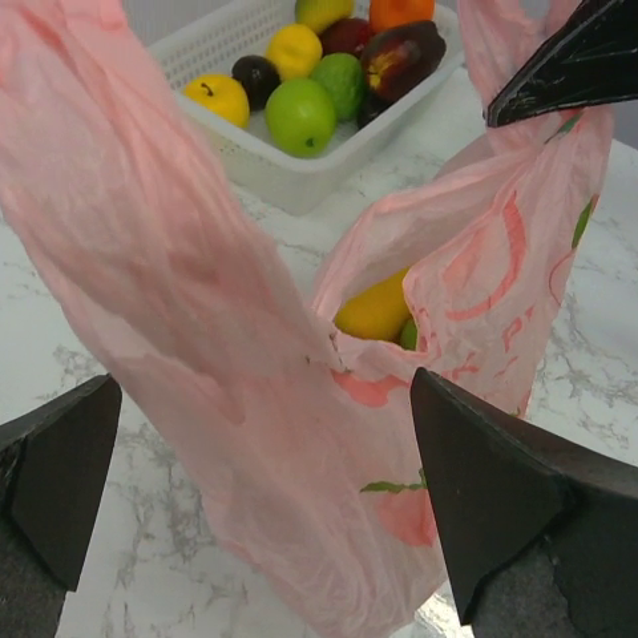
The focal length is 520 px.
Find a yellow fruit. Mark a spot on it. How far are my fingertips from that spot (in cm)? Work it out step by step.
Where the fingertips would meet: at (262, 386), depth ~ 14.9 cm
Yellow fruit: at (294, 49), depth ~ 63.6 cm
Forward = object depth - fingertip depth = 63.6 - 14.9 = 48.7 cm
Right of the fingertips ~ 3.4 cm
Down from the fingertips ~ -35.2 cm
Straight-line distance = sqrt(forward**2 + right**2 + down**2) = sqrt(48.7**2 + 3.4**2 + (-35.2)**2) = 60.2 cm
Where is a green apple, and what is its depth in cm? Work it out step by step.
Location: (301, 113)
Opposite edges: (275, 91), (328, 144)
Size in the image = sqrt((328 - 275)**2 + (144 - 91)**2) = 75 px
Actual size ~ 8.0 cm
Depth = focal length * actual size / size in the image = 520 * 8.0 / 75 = 55.5 cm
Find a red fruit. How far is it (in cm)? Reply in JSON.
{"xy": [347, 36], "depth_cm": 63.7}
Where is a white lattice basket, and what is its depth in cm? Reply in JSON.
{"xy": [209, 45], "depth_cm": 61.0}
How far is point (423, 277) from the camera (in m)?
0.225
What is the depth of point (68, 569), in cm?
11.3
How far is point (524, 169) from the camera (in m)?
0.254
